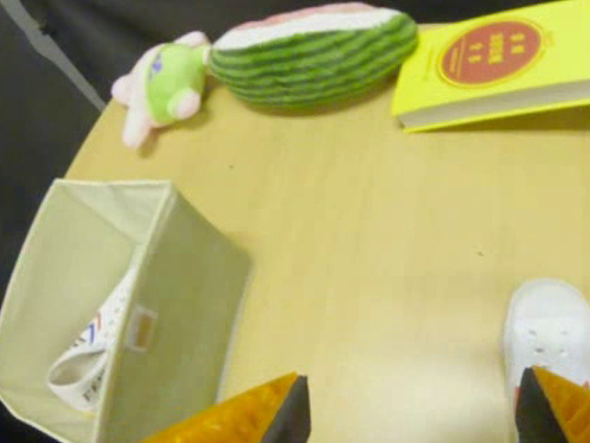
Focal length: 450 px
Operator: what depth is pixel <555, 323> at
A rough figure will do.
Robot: 31 cm
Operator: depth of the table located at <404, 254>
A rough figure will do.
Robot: 45 cm
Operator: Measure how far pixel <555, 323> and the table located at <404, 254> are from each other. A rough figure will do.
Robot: 18 cm
